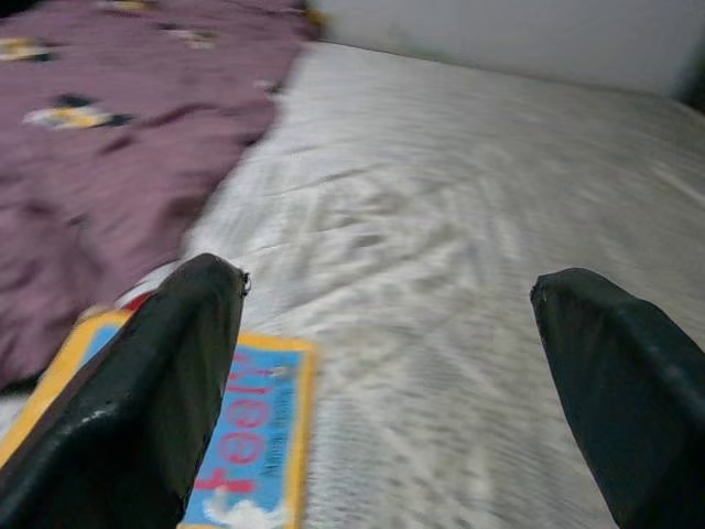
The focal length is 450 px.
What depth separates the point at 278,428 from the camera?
1.033 feet

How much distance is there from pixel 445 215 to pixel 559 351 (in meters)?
0.516

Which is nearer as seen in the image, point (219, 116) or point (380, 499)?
point (380, 499)

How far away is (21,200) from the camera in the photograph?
1.249 feet

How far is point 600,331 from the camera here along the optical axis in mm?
76

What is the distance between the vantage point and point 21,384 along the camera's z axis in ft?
1.054

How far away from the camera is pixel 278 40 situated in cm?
109.2

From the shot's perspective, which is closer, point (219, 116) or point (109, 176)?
point (109, 176)

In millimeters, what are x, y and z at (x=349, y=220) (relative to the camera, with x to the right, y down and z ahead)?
(-3, -49, 552)

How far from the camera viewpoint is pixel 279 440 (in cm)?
30.8

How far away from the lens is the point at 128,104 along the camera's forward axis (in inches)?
27.24

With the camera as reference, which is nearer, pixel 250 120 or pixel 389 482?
pixel 389 482

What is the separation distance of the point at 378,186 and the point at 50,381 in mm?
449

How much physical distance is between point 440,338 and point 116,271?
0.295m

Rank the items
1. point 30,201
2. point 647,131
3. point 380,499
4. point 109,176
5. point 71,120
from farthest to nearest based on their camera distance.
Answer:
point 647,131 > point 71,120 > point 109,176 > point 30,201 > point 380,499

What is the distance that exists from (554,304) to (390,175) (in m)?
0.588

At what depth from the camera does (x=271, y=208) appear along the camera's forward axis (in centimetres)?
55.0

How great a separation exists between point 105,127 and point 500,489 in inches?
25.21

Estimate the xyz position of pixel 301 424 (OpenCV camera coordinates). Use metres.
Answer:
(-0.037, 0.117, 0.320)

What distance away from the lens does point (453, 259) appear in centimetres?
51.9

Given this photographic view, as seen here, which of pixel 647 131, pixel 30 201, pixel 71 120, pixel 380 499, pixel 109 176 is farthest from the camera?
pixel 647 131

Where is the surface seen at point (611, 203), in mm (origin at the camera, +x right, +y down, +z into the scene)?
(413, -92, 712)

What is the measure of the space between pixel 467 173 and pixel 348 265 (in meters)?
0.332
